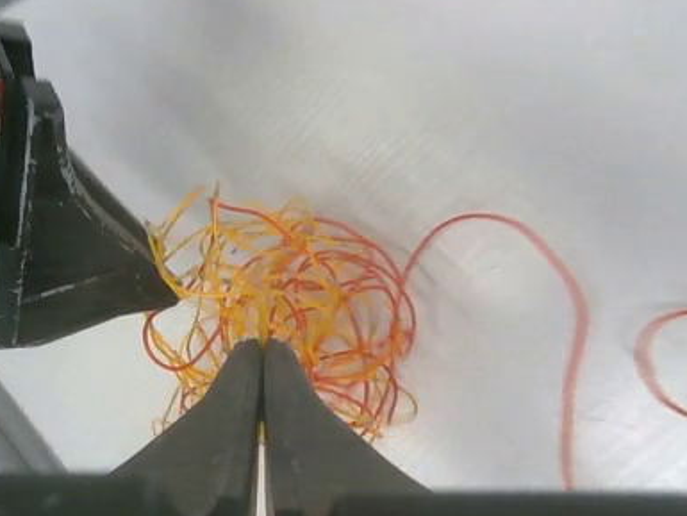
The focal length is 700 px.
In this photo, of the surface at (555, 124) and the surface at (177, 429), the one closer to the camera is the surface at (177, 429).
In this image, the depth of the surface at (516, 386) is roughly 33.3 centimetres.
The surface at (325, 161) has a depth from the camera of 36.1 centimetres.
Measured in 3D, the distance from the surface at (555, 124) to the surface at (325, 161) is 11.0 centimetres.
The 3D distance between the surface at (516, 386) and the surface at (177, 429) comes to 26.3 centimetres.
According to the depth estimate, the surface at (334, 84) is 36.2 centimetres from the camera.
